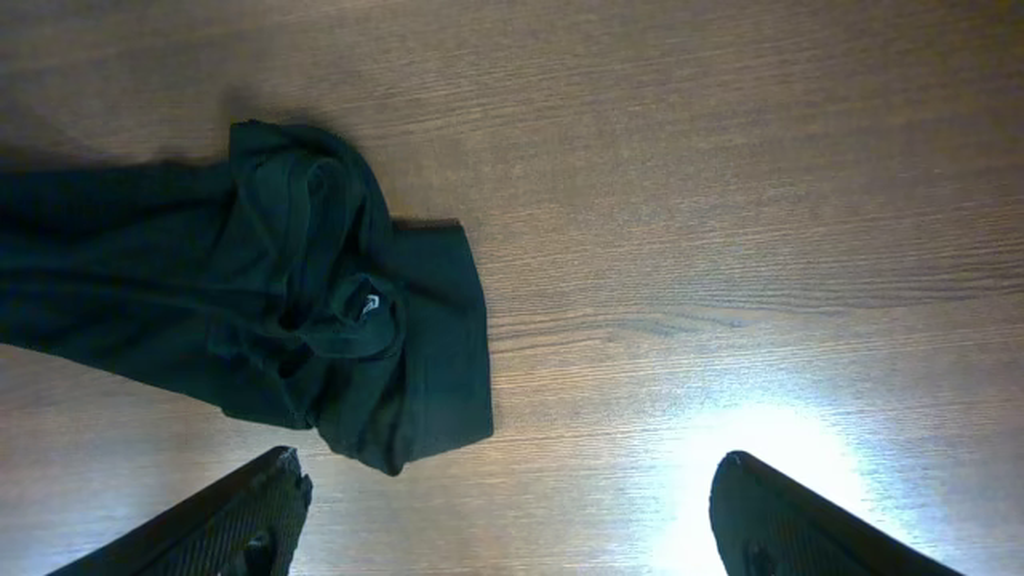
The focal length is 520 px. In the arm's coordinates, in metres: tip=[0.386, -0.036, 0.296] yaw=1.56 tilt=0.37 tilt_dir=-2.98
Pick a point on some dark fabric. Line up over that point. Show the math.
Dark fabric: pixel (226, 280)
Spot straight below the gripper: (536, 307)
Error right in the image ≈ -0.226 m
Error up in the image ≈ 0.020 m
Image right, in the arm's axes = (cos(yaw), sin(yaw)) = (cos(1.56), sin(1.56)) = (0.011, 1.000)
Image up, in the arm's axes = (-sin(yaw), cos(yaw)) = (-1.000, 0.011)
Move = error right * image right + error up * image up = -0.226 * (0.011, 1.000) + 0.020 * (-1.000, 0.011) = (-0.022, -0.226) m
Goal = tip + move = (0.386, -0.036) + (-0.022, -0.226) = (0.364, -0.262) m
Length of the move = sqrt((-0.022)^2 + (-0.226)^2) = 0.227 m
Lined up already (within 0.02 m)? 0.227 >= 0.02, so no
